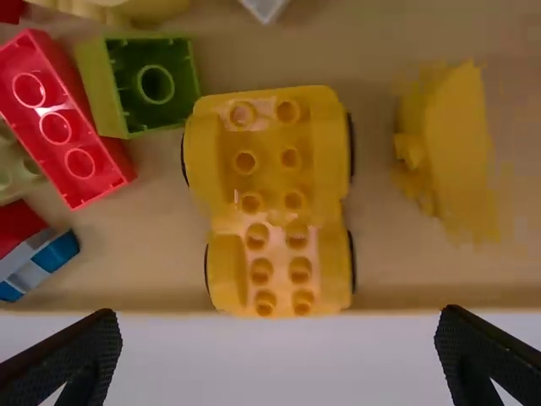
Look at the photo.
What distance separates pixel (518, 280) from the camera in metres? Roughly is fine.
0.15
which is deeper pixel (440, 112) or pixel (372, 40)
pixel (372, 40)
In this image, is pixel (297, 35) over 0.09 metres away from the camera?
yes
